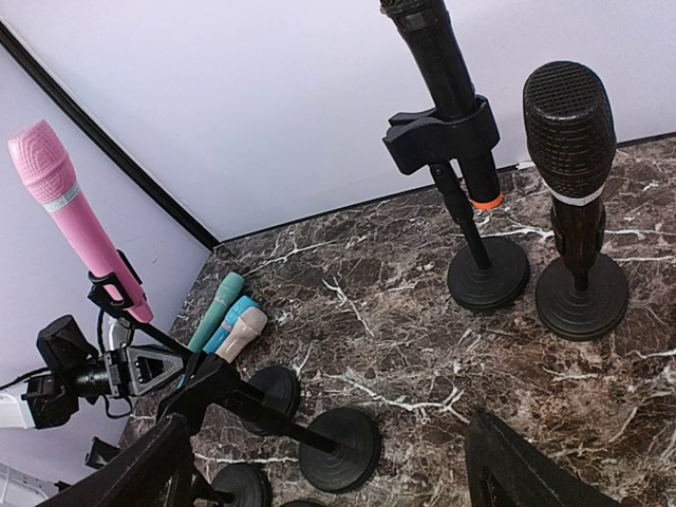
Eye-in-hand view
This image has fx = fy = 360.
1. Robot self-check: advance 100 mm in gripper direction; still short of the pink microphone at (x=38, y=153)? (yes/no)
yes
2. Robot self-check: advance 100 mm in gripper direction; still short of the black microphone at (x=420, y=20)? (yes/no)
yes
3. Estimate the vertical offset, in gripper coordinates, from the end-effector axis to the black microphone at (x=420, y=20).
up 143 mm
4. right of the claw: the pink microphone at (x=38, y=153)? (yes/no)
no
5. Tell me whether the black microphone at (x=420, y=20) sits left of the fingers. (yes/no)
no
